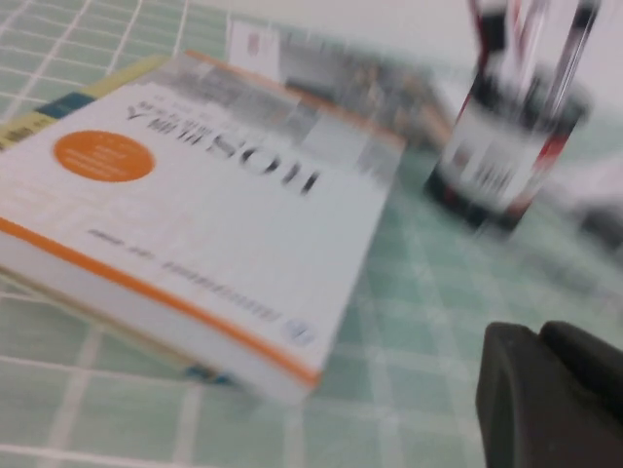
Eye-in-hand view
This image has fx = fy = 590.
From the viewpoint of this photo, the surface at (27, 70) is 43.9cm away.
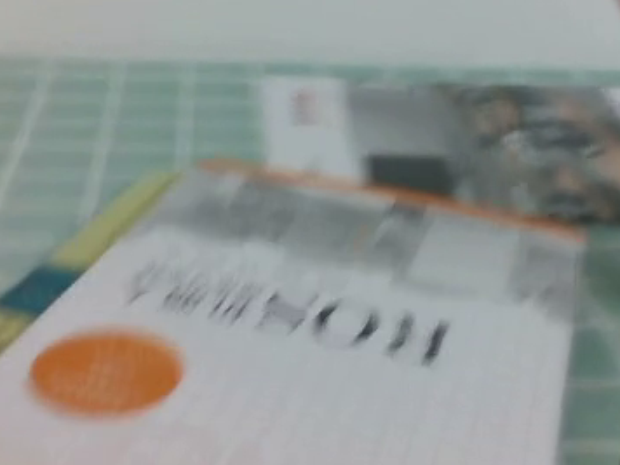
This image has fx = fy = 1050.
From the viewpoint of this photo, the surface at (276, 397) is 34.8cm away.
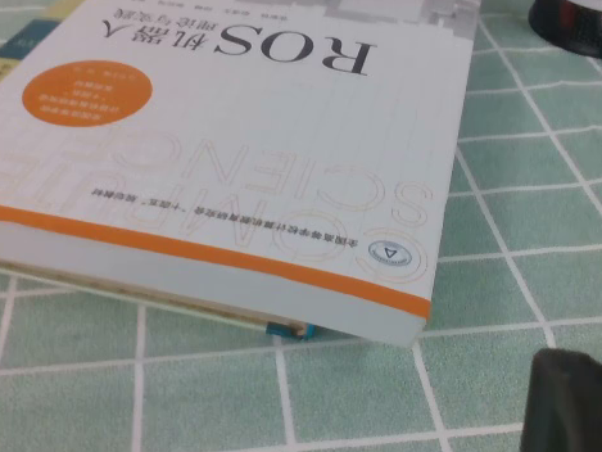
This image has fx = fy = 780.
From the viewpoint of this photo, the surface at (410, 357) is 26.6cm away.
